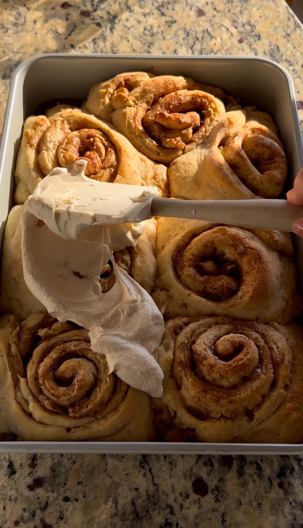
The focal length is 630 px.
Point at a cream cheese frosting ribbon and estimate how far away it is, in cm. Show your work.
Position in the image: (86, 300)
Opposite edges: (24, 211), (161, 392)
Size in the image = sqrt((161 - 24)^2 + (392 - 211)^2) = 227 px
Real size ≈ 15.5 cm
Distance = focal length * real size / size in the image = 630 * 15.5 / 227 = 43.0 cm
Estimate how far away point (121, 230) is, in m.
0.435
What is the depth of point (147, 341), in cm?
42.4
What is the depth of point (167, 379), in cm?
41.8
